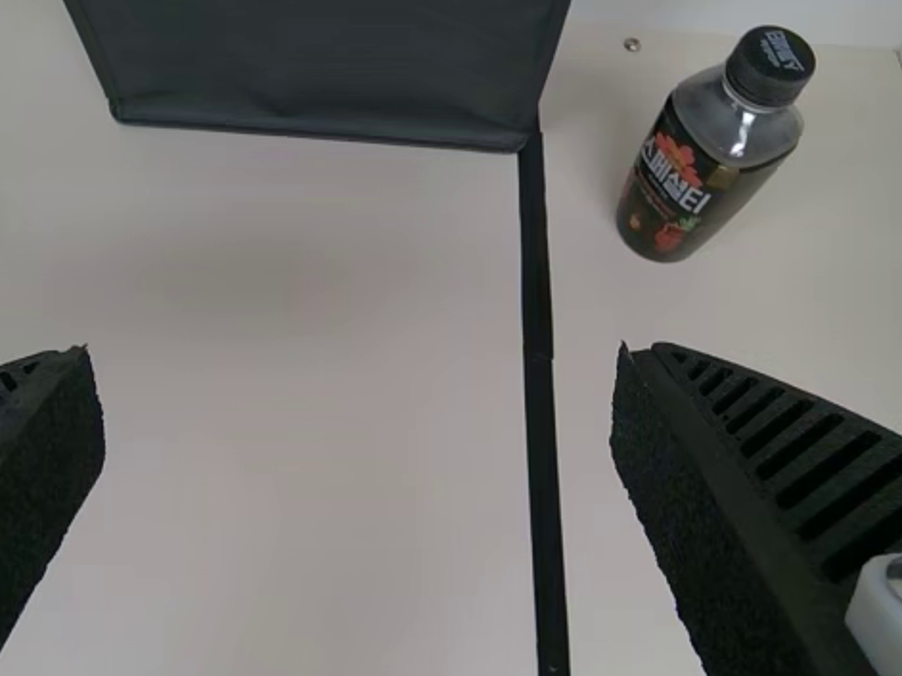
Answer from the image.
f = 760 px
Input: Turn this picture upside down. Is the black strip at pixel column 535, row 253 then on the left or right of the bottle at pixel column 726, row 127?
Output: right
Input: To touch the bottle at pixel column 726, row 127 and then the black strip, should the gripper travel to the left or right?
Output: left
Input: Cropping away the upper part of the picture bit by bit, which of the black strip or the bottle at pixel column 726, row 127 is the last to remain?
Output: the black strip
